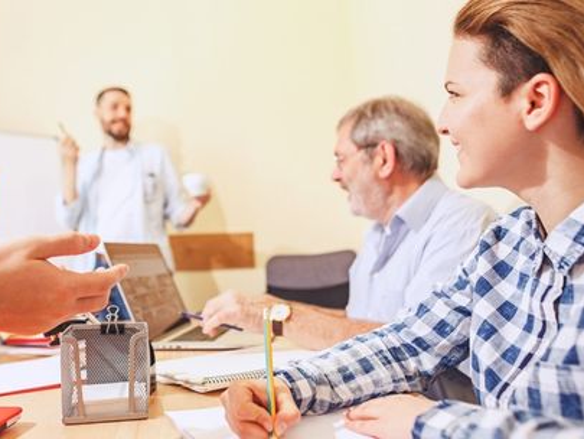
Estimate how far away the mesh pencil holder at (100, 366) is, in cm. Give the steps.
Edge pixels: (105, 321), (105, 422)
True span ≈ 12.9 cm
Span in the image = 422 - 321 = 101 px
Focal length ≈ 560 px
Distance from the camera = focal length * true span / span in the image = 560 * 12.9 / 101 = 71.5 cm
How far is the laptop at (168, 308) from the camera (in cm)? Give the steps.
Edge pixels: (100, 245), (250, 346)
True span ≈ 43.0 cm
Span in the image = sqrt((250 - 100)^2 + (346 - 245)^2) = 181 px
Distance from the camera = focal length * true span / span in the image = 560 * 43.0 / 181 = 133.0 cm
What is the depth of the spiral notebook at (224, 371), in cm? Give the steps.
Edge pixels: (156, 375), (313, 354)
True span ≈ 26.7 cm
Span in the image = sqrt((313 - 156)^2 + (375 - 354)^2) = 158 px
Distance from the camera = focal length * true span / span in the image = 560 * 26.7 / 158 = 94.6 cm
